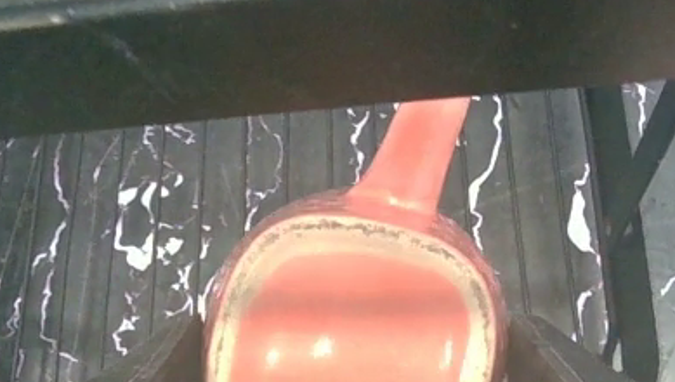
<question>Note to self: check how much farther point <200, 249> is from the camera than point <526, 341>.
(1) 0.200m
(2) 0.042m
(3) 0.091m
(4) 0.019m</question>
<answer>(1) 0.200m</answer>
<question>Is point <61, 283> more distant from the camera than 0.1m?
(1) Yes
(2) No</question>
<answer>(1) Yes</answer>
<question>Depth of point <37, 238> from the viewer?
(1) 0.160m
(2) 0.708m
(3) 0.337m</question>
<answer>(3) 0.337m</answer>
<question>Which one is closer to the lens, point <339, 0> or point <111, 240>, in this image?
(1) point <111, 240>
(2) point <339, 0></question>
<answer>(2) point <339, 0></answer>
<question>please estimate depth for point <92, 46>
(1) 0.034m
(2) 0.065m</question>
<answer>(2) 0.065m</answer>
